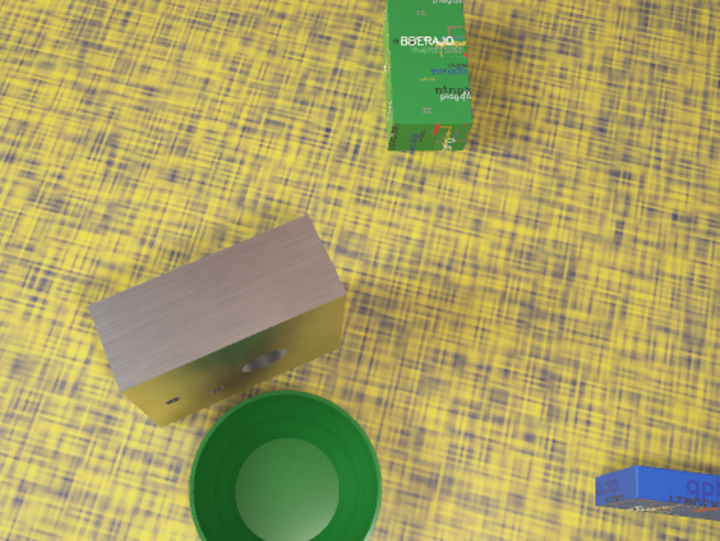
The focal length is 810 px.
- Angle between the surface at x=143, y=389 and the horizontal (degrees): 89
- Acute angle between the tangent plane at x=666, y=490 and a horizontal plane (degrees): 0
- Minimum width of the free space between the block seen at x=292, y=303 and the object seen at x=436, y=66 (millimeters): 126
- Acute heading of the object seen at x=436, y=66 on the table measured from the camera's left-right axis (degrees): 88
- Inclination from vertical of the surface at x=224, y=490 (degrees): 39
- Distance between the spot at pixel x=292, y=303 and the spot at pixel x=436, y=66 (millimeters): 253
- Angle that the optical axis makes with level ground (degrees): 70
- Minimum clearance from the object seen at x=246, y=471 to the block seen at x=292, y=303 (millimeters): 14
